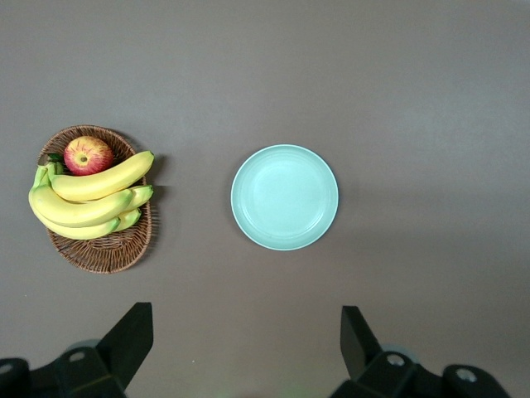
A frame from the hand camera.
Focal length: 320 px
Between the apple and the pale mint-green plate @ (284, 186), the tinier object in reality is the apple.
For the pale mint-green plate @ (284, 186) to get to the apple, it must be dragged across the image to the left.
